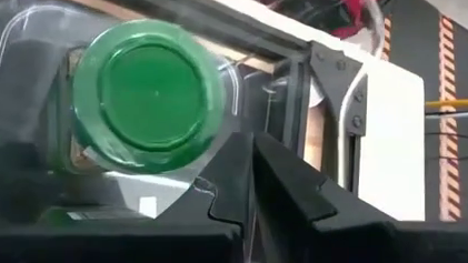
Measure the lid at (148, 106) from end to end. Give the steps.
Actual size ≈ 4.4 cm
Endpoints: (148, 20), (148, 172)
Size in pixels = 172 − 20 = 152 px
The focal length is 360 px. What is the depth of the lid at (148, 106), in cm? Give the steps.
Depth = focal length × actual size ÷ size in pixels = 360 × 4.4 ÷ 152 = 10.4 cm
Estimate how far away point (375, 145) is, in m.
0.302
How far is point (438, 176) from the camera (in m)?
1.729
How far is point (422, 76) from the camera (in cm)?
177.5
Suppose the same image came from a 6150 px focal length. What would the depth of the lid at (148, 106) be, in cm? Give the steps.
Depth = focal length × actual size ÷ size in pixels = 6150 × 4.4 ÷ 152 = 178.0 cm
